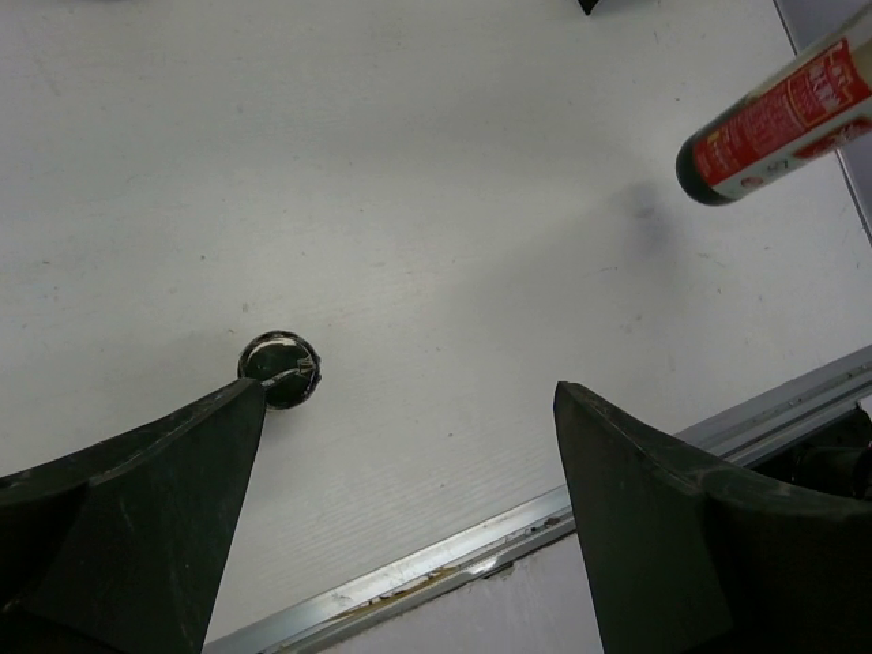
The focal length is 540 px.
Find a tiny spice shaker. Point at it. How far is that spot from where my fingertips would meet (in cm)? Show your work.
Where the fingertips would meet: pixel (406, 392), depth ≈ 14.9 cm
Tiny spice shaker: pixel (812, 108), depth ≈ 31.5 cm
Forward = object depth − fingertip depth = 31.5 − 14.9 = 16.6 cm
Right of the fingertips ≈ 23.6 cm
Down from the fingertips ≈ -15.0 cm
Total distance = √(forward² + right² + down²) = √(16.6² + 23.6² + (-15.0)²) = 32.5 cm
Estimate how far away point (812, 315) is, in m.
0.54
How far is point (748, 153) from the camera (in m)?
0.36
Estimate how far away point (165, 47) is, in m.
0.39
